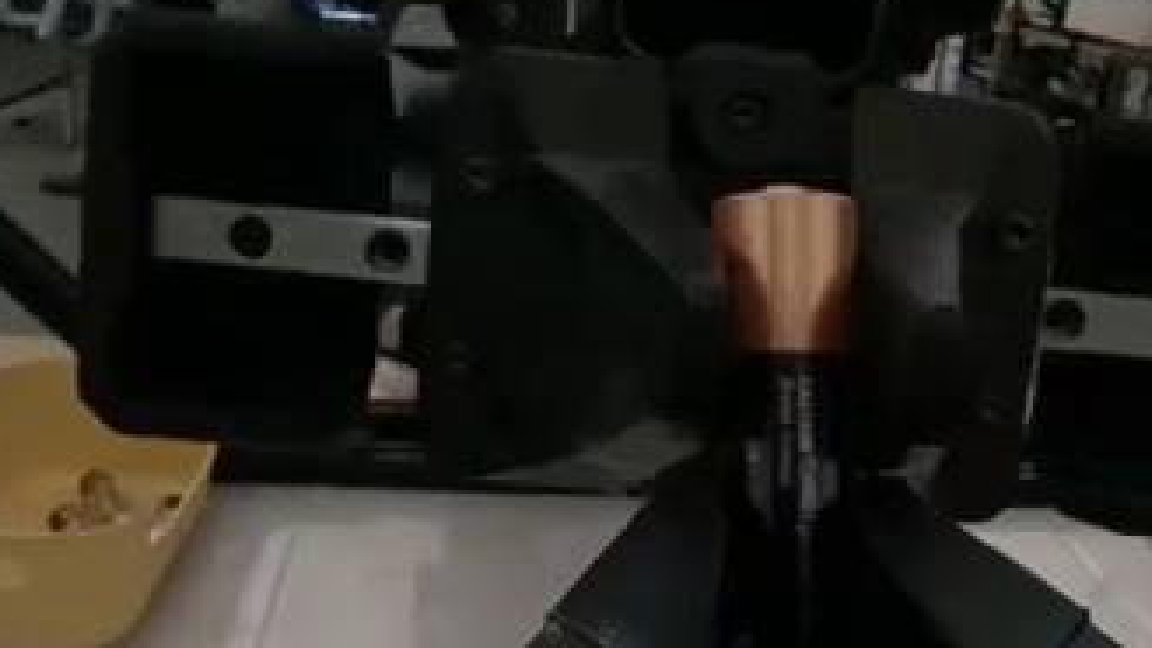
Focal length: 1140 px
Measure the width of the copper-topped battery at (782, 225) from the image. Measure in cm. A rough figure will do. 1 centimeter
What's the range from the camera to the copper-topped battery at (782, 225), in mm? 103 millimeters
